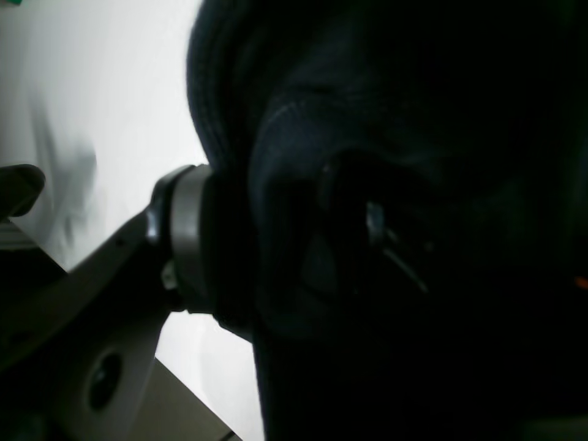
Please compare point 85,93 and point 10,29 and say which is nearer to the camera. point 85,93
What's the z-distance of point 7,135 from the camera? 53.8 centimeters
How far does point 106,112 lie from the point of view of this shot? 36.1 centimeters
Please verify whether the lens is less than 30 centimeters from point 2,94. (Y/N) N
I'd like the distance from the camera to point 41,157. 46.0 centimeters
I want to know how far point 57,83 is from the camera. 42.4 centimeters
